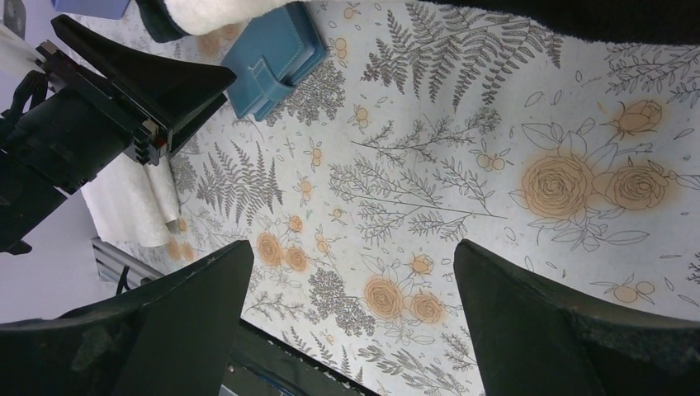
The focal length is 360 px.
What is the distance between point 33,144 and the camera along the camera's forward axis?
229 millimetres

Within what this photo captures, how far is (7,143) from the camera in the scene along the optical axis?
0.733 ft

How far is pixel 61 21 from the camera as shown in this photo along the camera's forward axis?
0.773ft

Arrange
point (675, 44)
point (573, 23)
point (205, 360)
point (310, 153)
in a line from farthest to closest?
point (310, 153) → point (573, 23) → point (675, 44) → point (205, 360)

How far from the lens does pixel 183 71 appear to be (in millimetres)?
283

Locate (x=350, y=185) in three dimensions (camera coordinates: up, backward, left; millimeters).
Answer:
(15, -319, 3)

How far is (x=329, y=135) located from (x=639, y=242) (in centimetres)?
23.5

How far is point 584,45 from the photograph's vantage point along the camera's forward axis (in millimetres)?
203

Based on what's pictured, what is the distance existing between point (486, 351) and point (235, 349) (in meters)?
0.452

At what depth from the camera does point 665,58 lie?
18.6cm

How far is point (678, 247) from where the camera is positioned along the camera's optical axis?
0.199m

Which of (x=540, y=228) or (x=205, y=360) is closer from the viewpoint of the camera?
(x=205, y=360)

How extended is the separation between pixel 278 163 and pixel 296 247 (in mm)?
89

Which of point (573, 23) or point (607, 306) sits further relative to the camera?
point (573, 23)

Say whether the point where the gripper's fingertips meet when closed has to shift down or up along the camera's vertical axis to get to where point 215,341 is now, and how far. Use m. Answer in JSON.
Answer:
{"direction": "down", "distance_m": 0.025}

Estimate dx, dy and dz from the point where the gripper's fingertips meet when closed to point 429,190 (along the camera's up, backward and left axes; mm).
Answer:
(28, -128, -60)

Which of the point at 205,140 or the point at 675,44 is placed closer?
the point at 675,44

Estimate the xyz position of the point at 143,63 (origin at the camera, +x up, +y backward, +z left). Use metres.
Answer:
(0.104, -0.266, 0.158)

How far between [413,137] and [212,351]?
21.2 centimetres

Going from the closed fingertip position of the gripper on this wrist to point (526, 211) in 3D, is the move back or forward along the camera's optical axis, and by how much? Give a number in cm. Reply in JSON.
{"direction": "forward", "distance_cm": 9.1}

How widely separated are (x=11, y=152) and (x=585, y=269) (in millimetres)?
374

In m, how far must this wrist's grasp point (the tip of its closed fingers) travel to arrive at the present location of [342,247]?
0.192

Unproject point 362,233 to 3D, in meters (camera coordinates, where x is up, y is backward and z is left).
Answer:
(-0.028, -0.322, -0.008)

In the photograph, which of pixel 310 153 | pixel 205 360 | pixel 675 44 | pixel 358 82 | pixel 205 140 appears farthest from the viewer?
pixel 205 140

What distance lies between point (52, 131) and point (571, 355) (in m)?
0.305

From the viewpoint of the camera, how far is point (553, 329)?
74mm

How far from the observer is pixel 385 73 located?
277 millimetres
